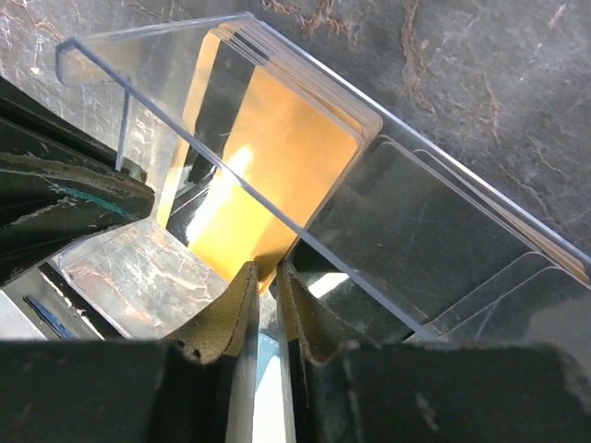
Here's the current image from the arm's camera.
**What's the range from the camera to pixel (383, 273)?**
Looks like 0.125 metres.

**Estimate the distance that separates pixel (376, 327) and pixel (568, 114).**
That's roughly 0.091 metres.

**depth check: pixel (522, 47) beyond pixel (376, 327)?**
Nope.

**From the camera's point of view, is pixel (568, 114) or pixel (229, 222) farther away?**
Pixel (229, 222) is the more distant one.

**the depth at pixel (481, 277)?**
Roughly 0.117 metres.

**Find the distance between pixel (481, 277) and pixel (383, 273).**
I get 0.027 metres.

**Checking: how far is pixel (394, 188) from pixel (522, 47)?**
roughly 0.045 metres

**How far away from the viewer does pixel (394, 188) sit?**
Approximately 0.116 metres.

